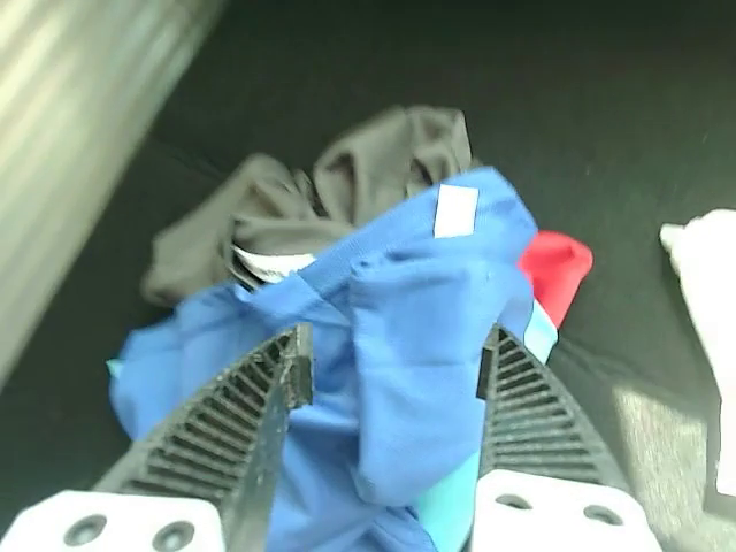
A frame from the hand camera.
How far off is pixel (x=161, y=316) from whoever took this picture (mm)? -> 391 mm
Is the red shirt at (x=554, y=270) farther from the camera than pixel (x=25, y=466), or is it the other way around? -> Pixel (x=25, y=466)
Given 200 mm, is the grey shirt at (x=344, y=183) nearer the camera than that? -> No
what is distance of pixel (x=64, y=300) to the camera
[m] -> 0.417 m
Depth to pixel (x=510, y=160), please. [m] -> 0.333 m
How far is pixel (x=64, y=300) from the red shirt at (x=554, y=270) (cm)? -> 36.5 cm
